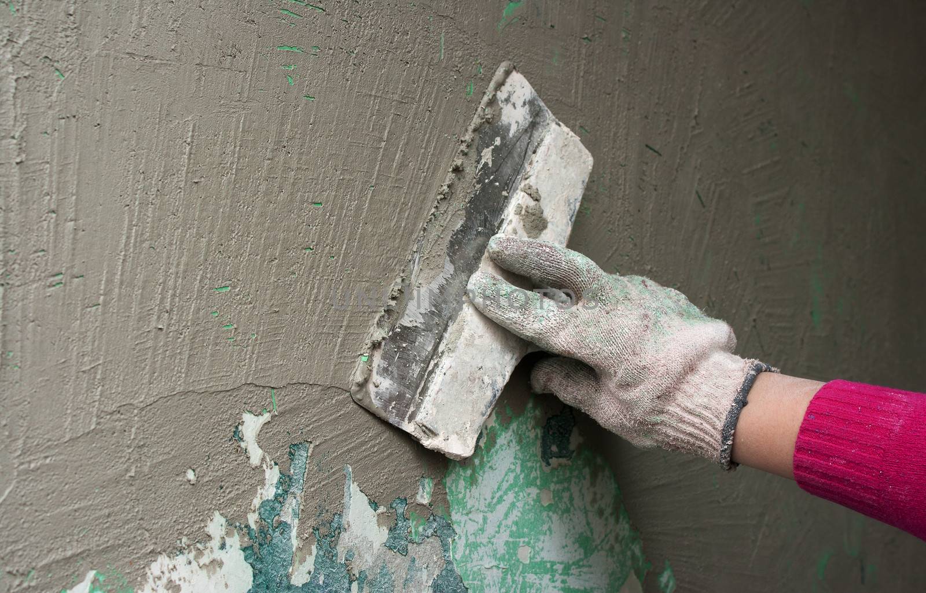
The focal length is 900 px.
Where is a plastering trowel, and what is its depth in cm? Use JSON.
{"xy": [430, 293], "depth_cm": 54.2}
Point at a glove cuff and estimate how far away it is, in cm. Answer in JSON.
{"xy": [709, 406], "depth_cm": 54.0}
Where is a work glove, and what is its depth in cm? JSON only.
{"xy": [620, 349], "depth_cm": 53.8}
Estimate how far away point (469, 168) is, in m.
0.561
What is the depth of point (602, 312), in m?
0.545
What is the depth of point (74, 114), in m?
0.442
